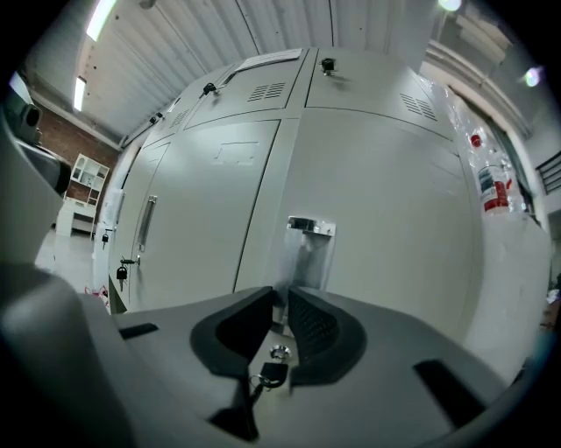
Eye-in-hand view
Prompt: If you measured from the camera, would point <304, 192> or point <202, 160> be closer?
Response: Point <304, 192>

Prompt: Estimate how far from the lens point <372, 264> is.
Response: 10.5 cm

Prompt: Please tell me the depth of point <322, 255> as seen from the camera.
Response: 12.2 cm

Prompt: What's the spatial distance between point <322, 255> and point <356, 114>?
Response: 19.8 cm

Prompt: Report the depth value at point <356, 114>.
Response: 14.2 cm

